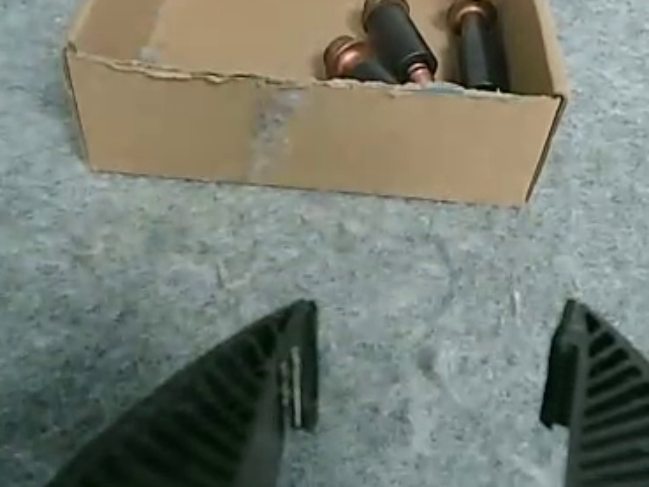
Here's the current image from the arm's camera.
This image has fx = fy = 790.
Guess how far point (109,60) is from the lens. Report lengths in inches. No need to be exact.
Somewhere near 9 in.

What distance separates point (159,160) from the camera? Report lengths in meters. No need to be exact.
Roughly 0.26 m from the viewpoint.

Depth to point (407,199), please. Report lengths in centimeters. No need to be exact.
Around 27 cm.

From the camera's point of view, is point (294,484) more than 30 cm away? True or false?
false

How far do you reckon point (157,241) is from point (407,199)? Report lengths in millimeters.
It comes to 83 mm.

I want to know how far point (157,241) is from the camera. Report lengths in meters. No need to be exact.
About 0.25 m from the camera.

